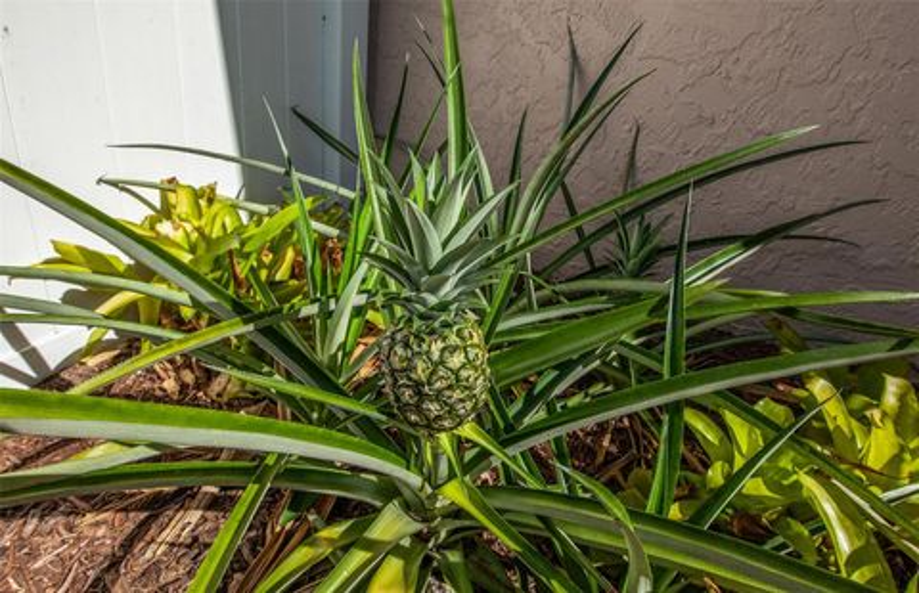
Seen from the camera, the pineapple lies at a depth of 74.9 centimetres.
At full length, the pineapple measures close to 26.8 centimetres.
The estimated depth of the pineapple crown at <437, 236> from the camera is 71.0 centimetres.
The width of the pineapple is 9.0 centimetres.
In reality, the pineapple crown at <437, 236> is 15.1 centimetres wide.
